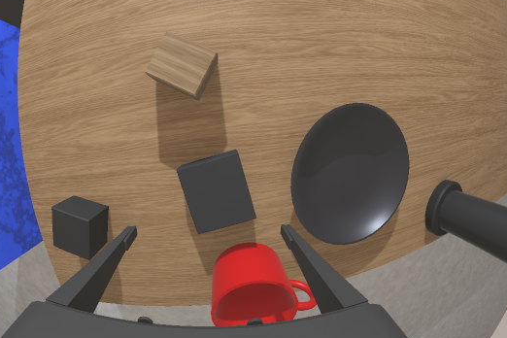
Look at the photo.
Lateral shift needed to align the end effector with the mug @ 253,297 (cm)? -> right 5.3 centimeters
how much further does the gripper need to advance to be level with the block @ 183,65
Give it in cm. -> 6.8 centimeters
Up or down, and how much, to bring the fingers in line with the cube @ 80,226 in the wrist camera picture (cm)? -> down 3.3 centimeters
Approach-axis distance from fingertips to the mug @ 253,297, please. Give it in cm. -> 8.8 centimeters
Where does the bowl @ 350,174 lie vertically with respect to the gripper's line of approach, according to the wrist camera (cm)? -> up 1.1 centimeters
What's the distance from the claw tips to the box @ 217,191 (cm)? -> 7.3 centimeters
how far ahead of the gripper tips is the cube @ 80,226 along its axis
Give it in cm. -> 5.4 centimeters
